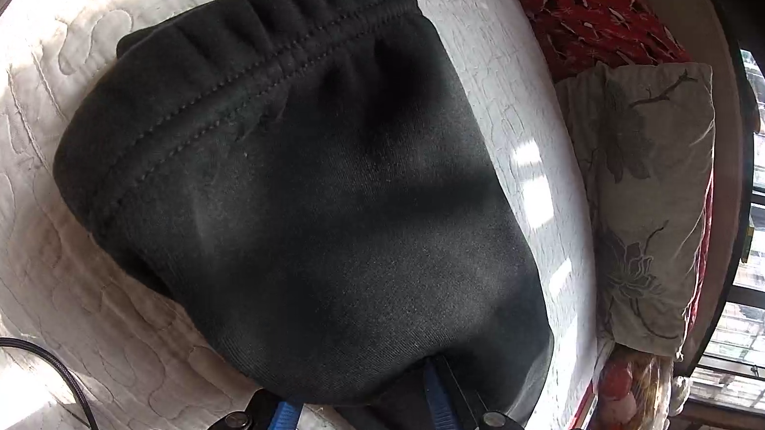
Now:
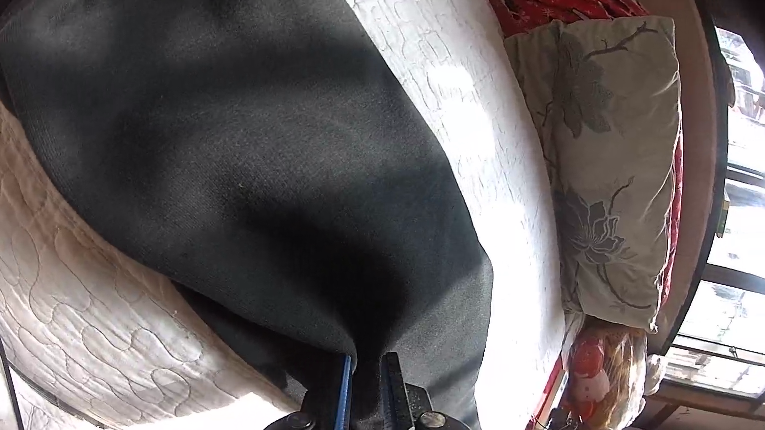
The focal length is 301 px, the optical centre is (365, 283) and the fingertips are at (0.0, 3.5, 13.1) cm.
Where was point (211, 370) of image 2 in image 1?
out of view
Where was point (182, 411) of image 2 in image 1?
out of view
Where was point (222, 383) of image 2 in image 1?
out of view
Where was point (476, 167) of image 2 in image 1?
[540, 236]
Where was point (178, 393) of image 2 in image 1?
out of view
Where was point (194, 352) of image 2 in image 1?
out of view
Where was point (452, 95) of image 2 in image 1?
[526, 173]
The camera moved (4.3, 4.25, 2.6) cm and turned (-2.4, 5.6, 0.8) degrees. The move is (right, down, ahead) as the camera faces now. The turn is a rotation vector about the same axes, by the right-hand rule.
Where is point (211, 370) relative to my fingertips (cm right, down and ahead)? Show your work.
Match in image 1: out of view, so can't triangulate
Depth ≈ 12.2 cm
Right of the camera ≈ -7.1 cm
Down from the camera ≈ 4.0 cm
From the fingertips = (right, down, depth) - fingertips = (-7.1, 4.0, 12.2) - (0.0, 3.5, 13.1) = (-7.1, 0.5, -0.9) cm
Is that point where the fingertips would close? no
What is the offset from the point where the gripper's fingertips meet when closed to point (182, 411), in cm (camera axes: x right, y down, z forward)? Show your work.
Match in image 1: out of view, so can't triangulate
Depth ≈ 12.1 cm
Right of the camera ≈ -9.3 cm
Down from the camera ≈ 6.5 cm
From the fingertips = (right, down, depth) - fingertips = (-9.3, 6.5, 12.1) - (0.0, 3.5, 13.1) = (-9.3, 3.0, -1.0) cm
Is that point where the fingertips would close? no
